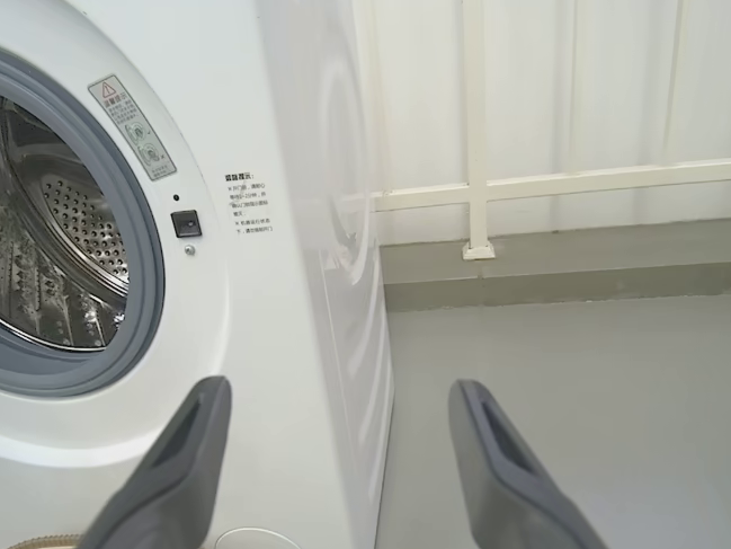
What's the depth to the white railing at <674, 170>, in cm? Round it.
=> In camera coordinates, the white railing at <674, 170> has a depth of 112 cm.
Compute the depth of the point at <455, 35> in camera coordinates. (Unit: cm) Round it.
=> The depth at the point at <455, 35> is 109 cm.
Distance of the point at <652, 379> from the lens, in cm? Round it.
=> Judging by eye, the point at <652, 379> is 89 cm from the camera.
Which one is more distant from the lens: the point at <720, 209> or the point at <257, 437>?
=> When the point at <720, 209> and the point at <257, 437> are compared by camera distance, the farther is the point at <720, 209>.
